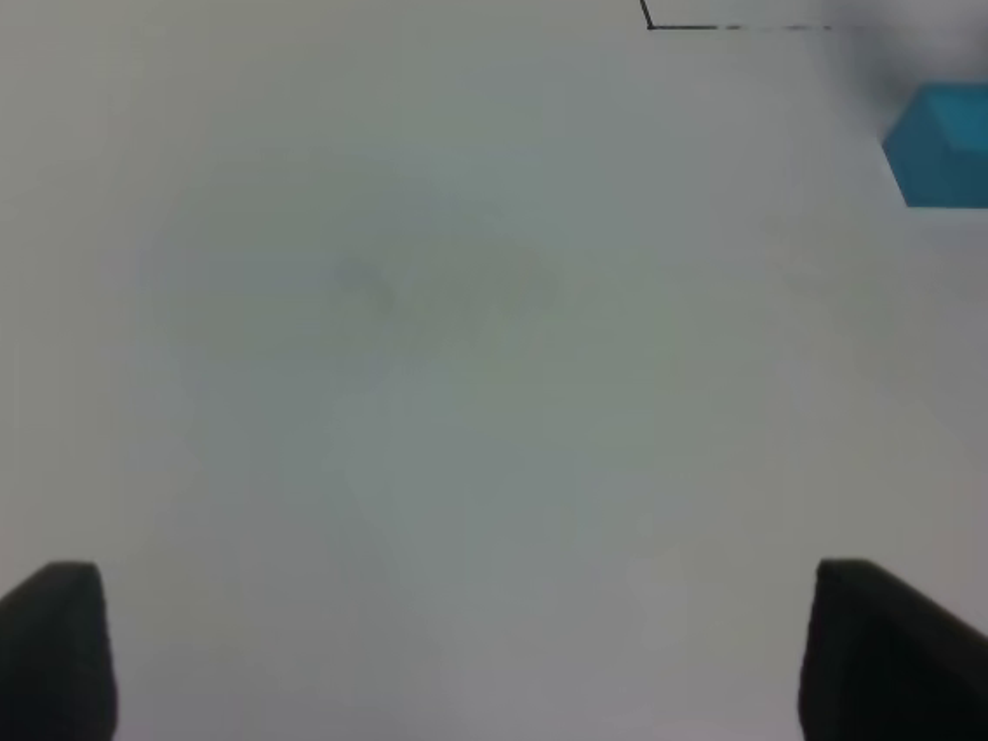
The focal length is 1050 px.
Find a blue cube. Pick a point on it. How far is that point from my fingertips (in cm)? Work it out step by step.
Where the fingertips would meet: at (469, 596), depth ≈ 12.4 cm
Blue cube: at (936, 148), depth ≈ 44.8 cm
Forward = object depth − fingertip depth = 44.8 − 12.4 = 32.4 cm
Right of the fingertips ≈ 20.5 cm
Down from the fingertips ≈ -11.0 cm
Straight-line distance = √(forward² + right² + down²) = √(32.4² + 20.5² + (-11.0)²) = 39.9 cm
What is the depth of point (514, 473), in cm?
37.3
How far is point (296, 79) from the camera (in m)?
0.482
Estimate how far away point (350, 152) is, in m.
0.459
